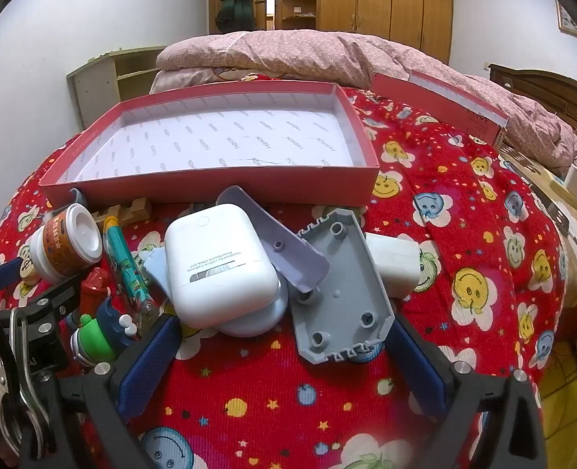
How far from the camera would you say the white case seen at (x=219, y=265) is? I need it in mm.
88 millimeters or so.
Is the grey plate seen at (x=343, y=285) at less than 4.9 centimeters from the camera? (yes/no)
No.
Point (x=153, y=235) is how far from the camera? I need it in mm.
That's 137 millimeters.
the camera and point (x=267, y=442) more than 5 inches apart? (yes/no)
No.
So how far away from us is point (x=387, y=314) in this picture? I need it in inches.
Around 3.4 inches.
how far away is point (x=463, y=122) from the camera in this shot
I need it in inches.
Roughly 11.9 inches.
